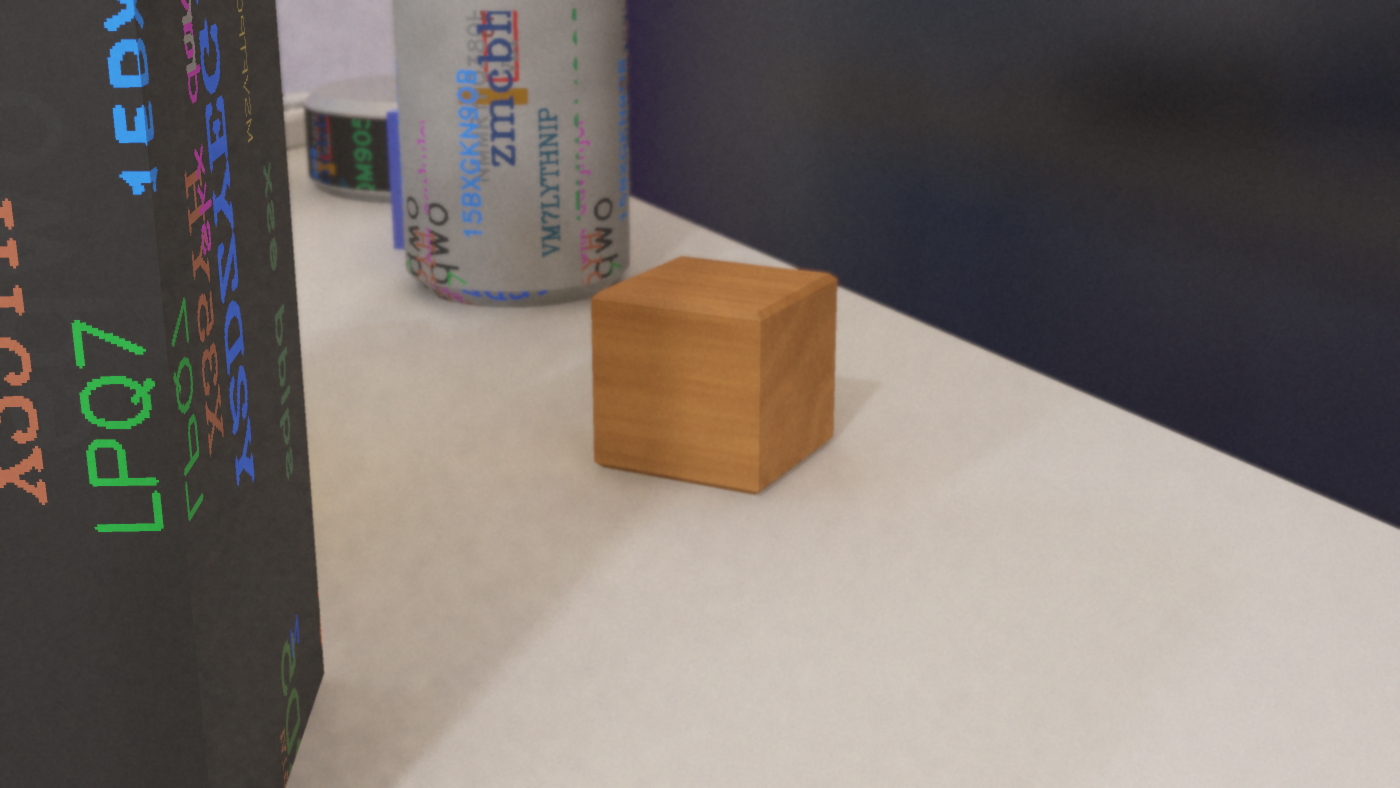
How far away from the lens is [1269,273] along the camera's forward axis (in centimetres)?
50.9

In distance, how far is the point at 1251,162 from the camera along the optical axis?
1.670 feet

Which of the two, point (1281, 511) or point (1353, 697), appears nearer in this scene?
point (1353, 697)

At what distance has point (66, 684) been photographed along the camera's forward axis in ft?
0.61

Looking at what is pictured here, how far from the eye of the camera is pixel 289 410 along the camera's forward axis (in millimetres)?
240

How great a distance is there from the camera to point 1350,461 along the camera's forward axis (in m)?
0.49

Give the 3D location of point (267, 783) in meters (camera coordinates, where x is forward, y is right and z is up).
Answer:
(0.221, -0.055, -0.049)

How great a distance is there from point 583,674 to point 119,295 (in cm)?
11.4

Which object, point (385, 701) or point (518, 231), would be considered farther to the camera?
point (518, 231)

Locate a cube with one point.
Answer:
(713, 371)

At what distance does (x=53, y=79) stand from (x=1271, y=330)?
41.4 cm

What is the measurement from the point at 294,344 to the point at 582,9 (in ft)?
0.75

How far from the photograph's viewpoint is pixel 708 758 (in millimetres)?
242

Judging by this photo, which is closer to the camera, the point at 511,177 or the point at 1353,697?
the point at 1353,697

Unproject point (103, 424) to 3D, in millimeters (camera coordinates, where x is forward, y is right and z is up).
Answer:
(177, -60, -3)

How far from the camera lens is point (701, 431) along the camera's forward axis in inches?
13.32

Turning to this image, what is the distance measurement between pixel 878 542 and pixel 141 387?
0.17m

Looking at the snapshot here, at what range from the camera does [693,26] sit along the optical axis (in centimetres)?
82.3
